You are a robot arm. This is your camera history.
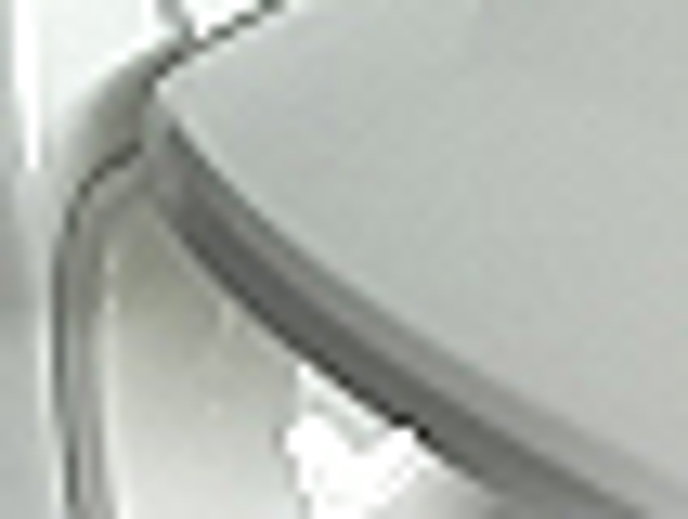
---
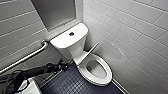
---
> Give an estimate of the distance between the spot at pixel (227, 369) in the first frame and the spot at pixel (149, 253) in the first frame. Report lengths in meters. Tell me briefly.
They're about 0.048m apart.
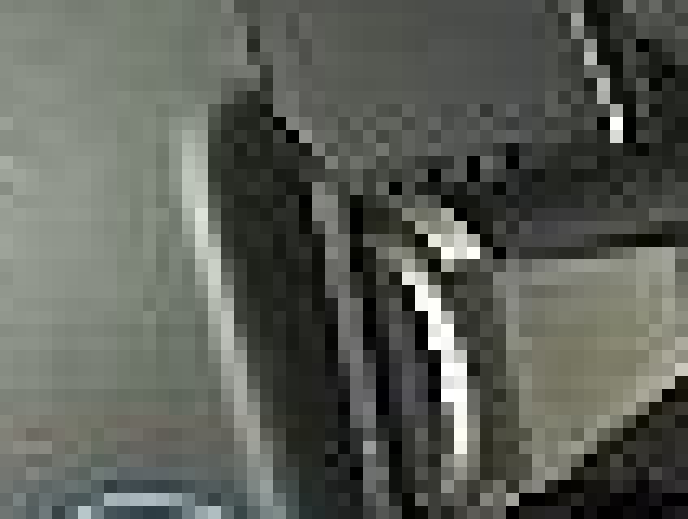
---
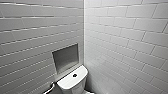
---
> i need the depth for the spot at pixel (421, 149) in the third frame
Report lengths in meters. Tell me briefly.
I'd say 0.519m.
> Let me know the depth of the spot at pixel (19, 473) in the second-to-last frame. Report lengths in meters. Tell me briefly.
The spot at pixel (19, 473) in the second-to-last frame sits about 0.410m away.
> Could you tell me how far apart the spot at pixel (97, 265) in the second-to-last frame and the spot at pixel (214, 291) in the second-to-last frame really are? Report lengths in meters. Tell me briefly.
It's about 0.044m.
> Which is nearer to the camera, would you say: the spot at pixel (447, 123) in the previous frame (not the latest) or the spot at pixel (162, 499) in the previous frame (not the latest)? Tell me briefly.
The spot at pixel (162, 499) in the previous frame (not the latest) sits closer.
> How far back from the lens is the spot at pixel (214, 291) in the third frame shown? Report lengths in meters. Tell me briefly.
Looks like 0.442m.
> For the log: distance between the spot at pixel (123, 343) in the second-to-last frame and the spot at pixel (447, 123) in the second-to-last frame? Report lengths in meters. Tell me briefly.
approx 0.185m
